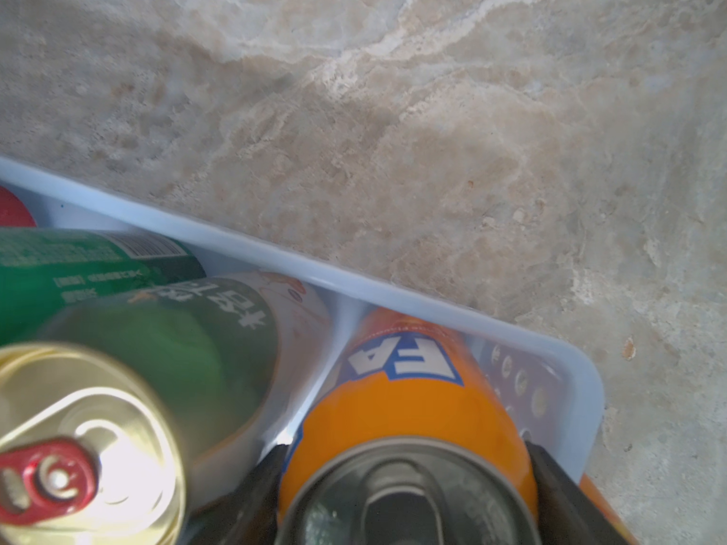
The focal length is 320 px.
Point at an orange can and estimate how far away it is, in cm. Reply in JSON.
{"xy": [407, 430], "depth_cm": 6.5}
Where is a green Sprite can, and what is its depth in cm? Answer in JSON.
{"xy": [28, 271], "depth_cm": 9.3}
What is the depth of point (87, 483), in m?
0.066
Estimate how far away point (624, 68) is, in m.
0.163
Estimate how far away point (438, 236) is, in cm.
17.4
